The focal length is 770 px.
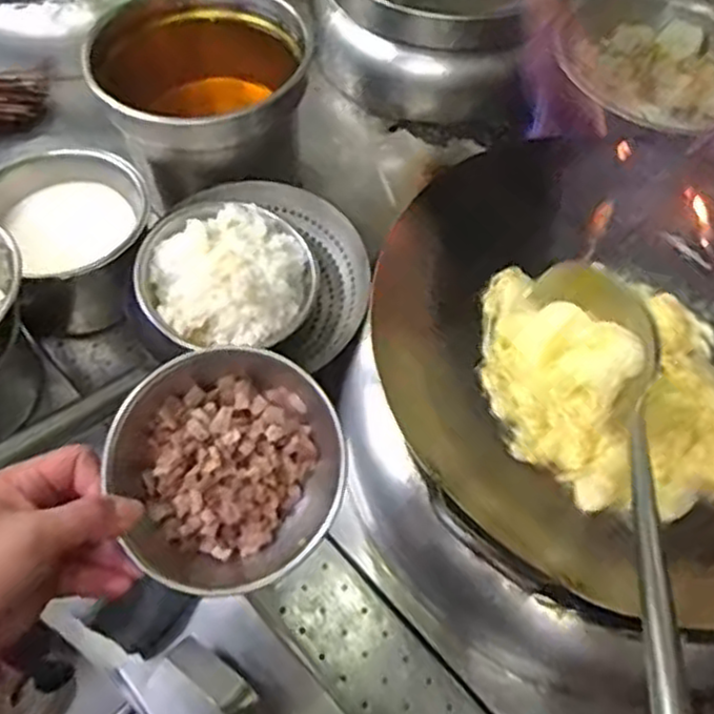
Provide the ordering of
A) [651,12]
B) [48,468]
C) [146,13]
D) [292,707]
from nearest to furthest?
[48,468] < [292,707] < [146,13] < [651,12]

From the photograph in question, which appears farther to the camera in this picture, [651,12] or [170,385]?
[651,12]

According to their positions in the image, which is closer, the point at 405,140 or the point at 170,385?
the point at 170,385

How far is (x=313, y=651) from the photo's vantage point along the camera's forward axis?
0.699 meters

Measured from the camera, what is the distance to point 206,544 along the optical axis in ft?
1.583

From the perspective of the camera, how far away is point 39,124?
1.001 m

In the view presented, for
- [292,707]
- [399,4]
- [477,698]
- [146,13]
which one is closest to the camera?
[292,707]

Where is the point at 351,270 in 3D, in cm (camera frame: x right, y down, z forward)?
(-0.5, -9.4, 81.3)

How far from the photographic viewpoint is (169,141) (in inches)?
30.40

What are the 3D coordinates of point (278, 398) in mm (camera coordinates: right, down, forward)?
(-50, 24, 501)

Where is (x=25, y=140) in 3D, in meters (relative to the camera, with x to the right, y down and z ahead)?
(-0.436, -0.288, 0.998)

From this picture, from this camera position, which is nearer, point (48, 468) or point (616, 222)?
point (48, 468)

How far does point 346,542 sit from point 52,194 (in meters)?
0.485

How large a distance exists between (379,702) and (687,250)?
505 mm

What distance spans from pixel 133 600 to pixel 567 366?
1.298 feet

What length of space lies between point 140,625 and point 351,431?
0.829ft

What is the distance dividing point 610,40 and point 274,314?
2.198ft

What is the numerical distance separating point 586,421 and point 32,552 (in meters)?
0.448

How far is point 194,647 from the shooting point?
0.621 meters

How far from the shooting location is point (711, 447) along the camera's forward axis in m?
0.647

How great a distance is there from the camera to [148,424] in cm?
49.6

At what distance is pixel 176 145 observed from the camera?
774mm

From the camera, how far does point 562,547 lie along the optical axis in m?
0.652
